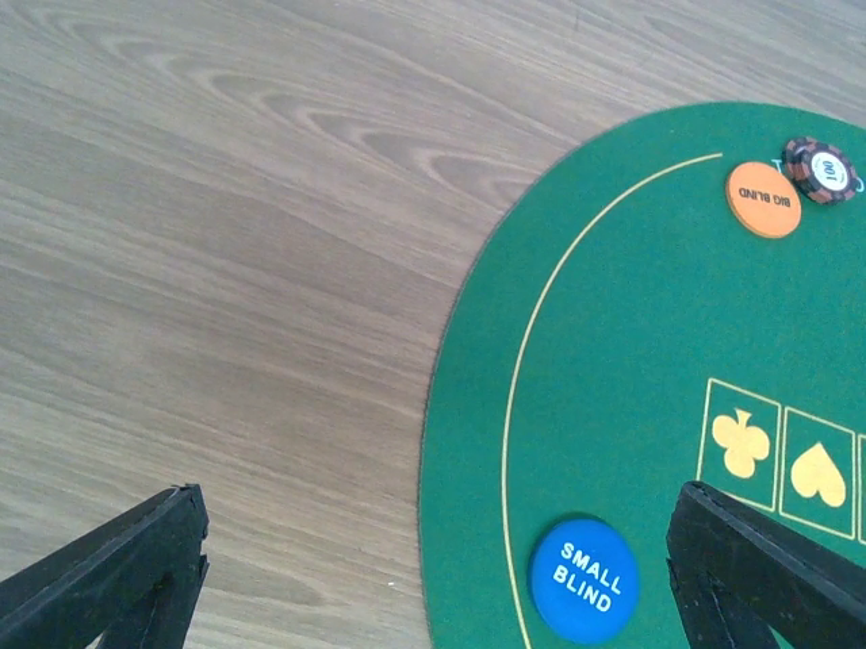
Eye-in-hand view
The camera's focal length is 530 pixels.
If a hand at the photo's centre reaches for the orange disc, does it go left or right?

Right

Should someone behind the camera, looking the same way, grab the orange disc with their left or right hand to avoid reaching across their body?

Right

